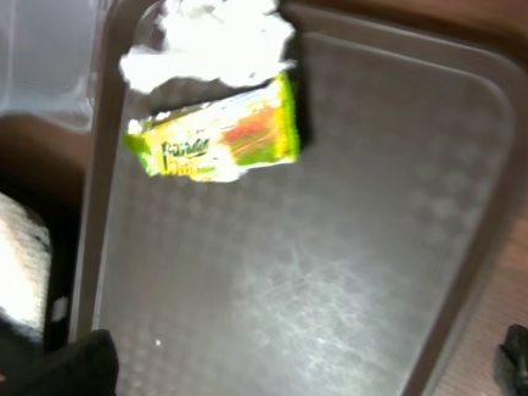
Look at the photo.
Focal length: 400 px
Tell me whether the jaws would still fall short of the white tissue once pushed 30 centimeters along their axis.
[A] No
[B] Yes
Answer: [A] No
Should you shift left or right to be lined up with the white tissue?
[A] right
[B] left
Answer: [B] left
Need the vertical delta between the gripper's pointing axis and the white tissue in end-effector coordinates.
[A] down 7.2 centimeters
[B] up 7.2 centimeters
Answer: [B] up 7.2 centimeters
